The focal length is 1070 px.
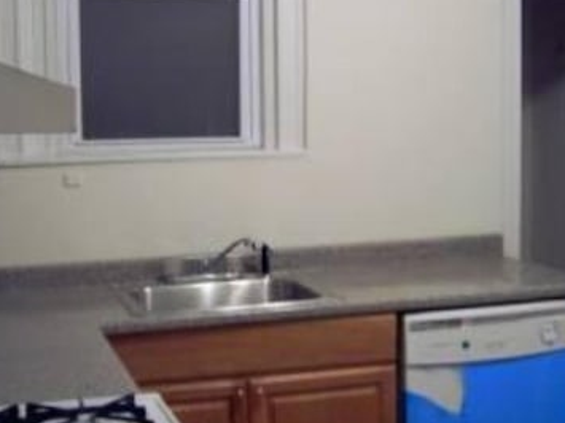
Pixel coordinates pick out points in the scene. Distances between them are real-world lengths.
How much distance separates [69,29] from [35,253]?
2.41 feet

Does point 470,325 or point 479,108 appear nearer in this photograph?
point 470,325

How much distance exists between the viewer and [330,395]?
3.15 m

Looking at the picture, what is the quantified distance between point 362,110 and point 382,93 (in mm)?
99

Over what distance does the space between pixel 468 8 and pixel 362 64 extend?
1.51 ft

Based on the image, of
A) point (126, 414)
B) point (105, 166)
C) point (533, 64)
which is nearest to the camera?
point (126, 414)

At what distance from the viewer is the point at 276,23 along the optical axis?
12.1ft

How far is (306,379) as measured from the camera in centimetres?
312

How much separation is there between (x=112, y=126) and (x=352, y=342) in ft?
3.75

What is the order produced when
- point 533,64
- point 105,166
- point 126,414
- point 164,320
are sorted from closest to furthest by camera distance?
point 126,414 → point 164,320 → point 105,166 → point 533,64

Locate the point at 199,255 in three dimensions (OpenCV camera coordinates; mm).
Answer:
(-278, 147, 3605)

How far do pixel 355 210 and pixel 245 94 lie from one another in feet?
1.84

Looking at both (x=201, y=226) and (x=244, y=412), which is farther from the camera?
(x=201, y=226)

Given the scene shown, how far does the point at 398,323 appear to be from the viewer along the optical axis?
3.17 m

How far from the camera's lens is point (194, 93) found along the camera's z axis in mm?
3730

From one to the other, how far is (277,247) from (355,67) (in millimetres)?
685

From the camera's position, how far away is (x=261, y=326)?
306cm

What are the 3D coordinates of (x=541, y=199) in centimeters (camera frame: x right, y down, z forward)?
(126, -6, 520)

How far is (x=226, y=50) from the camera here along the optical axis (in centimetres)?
375

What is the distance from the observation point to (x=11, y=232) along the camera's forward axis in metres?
3.44

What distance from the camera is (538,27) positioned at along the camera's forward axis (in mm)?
5138

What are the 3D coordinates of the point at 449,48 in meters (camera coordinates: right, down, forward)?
(0.60, -0.59, 3.85)
